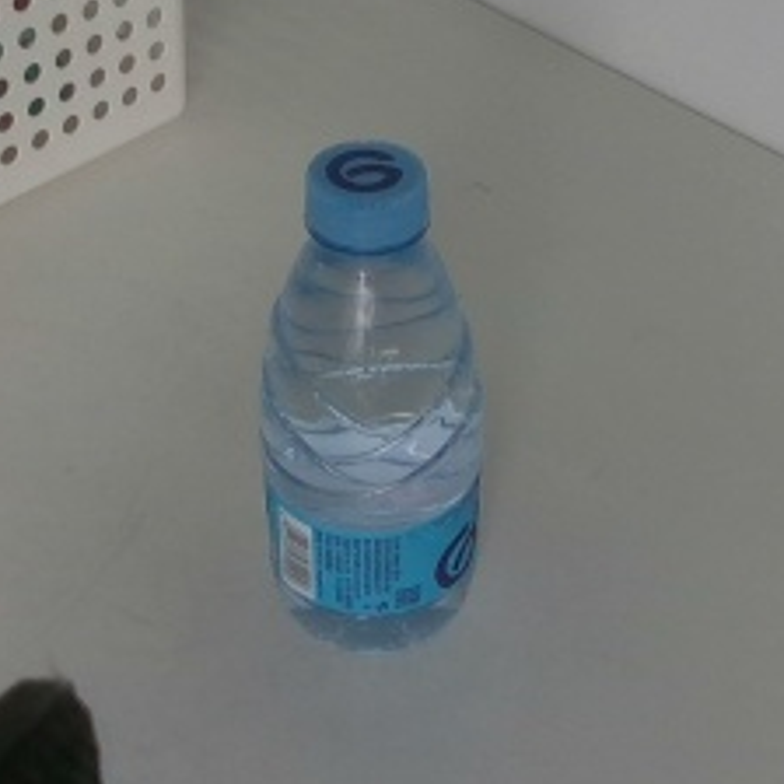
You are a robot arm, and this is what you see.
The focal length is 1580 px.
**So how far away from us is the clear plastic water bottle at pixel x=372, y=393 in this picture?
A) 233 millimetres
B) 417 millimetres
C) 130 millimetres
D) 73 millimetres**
B) 417 millimetres

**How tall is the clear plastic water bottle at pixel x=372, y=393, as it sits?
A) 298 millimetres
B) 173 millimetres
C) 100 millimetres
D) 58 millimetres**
B) 173 millimetres

